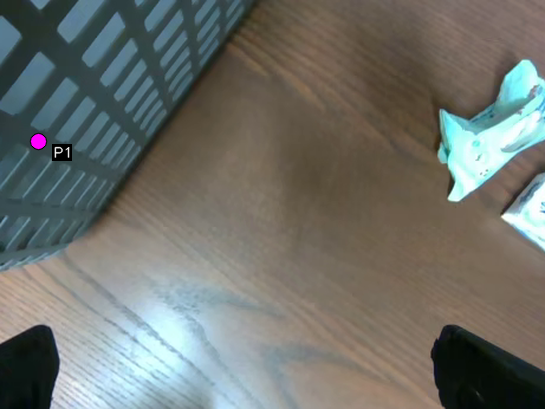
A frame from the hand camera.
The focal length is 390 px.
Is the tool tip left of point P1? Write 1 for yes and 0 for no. 0
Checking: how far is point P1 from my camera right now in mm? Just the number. 170
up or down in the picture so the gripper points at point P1 up
